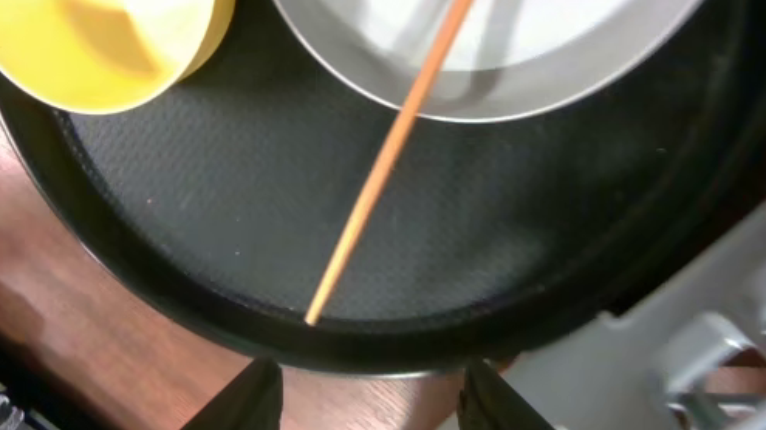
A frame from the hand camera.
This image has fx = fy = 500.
Operator: alignment move for the bowl at (95, 0)?
(A) 0.135 m right, then 0.058 m up (B) 0.135 m left, then 0.058 m down (C) 0.135 m right, then 0.058 m down (D) 0.135 m left, then 0.058 m up
Robot: D
Operator: How far must I push the gripper forward so the fingertips line up with the bowl at (95, 0)?
(A) 0.190 m (B) 0.281 m
Robot: A
